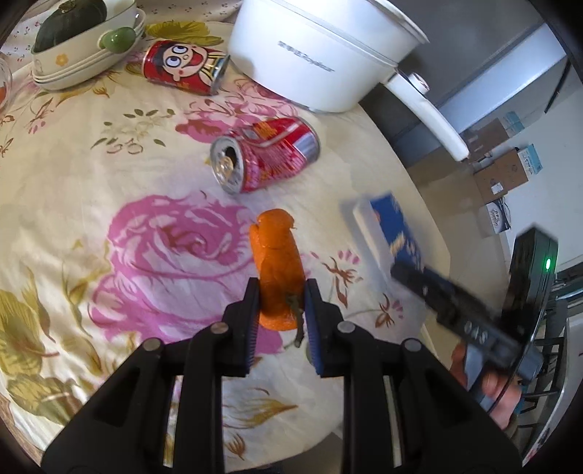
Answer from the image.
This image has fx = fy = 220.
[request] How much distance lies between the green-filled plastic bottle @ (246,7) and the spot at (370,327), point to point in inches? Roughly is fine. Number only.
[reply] no green-filled plastic bottle visible
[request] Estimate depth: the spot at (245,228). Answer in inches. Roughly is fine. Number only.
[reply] 7
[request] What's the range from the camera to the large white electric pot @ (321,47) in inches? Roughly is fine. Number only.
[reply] 6
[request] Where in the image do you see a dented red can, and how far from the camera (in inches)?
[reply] (264,159), 6 in
